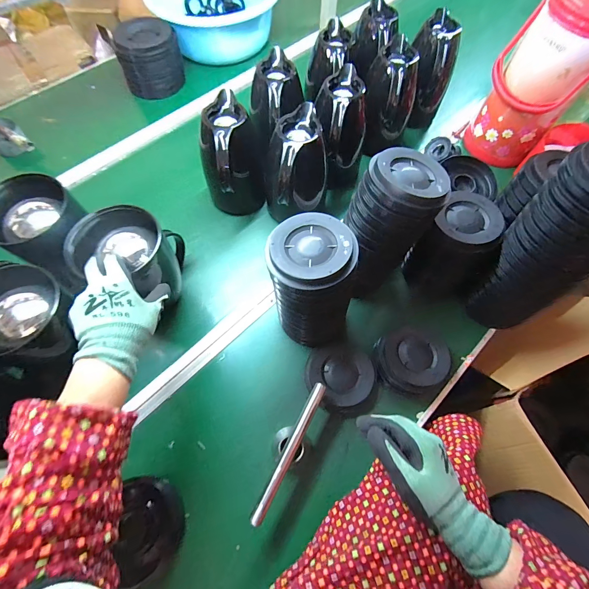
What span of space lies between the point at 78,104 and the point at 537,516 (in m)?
1.307

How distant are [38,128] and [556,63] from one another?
116.6cm

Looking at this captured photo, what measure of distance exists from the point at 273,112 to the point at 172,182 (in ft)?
1.461

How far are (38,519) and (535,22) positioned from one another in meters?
1.018

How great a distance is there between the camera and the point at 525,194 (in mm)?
508

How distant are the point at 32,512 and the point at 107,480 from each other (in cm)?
6.0

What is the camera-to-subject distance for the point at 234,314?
2.003 ft

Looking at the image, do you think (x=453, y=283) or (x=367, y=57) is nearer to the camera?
(x=453, y=283)

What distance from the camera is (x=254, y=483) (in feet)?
1.614

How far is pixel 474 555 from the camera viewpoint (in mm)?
317

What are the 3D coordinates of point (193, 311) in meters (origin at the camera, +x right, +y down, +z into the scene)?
(-0.201, 0.034, 0.619)

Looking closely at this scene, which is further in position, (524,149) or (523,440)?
(524,149)

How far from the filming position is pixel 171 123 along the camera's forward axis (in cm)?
84.0

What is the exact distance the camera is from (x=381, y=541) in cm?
36.9

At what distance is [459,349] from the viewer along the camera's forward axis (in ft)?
1.974

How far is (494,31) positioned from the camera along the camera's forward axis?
4.609ft

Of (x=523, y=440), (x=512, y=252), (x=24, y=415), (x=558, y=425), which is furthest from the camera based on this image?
(x=558, y=425)

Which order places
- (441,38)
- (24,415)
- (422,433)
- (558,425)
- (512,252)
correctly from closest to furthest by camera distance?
(24,415) < (422,433) < (512,252) < (441,38) < (558,425)

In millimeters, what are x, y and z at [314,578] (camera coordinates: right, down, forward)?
(24, 336, 367)

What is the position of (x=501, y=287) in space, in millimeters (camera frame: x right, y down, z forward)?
(347, -11, 521)

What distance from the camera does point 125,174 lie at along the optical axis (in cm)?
81.6

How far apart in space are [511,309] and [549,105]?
427 millimetres

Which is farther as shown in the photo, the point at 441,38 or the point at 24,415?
the point at 441,38
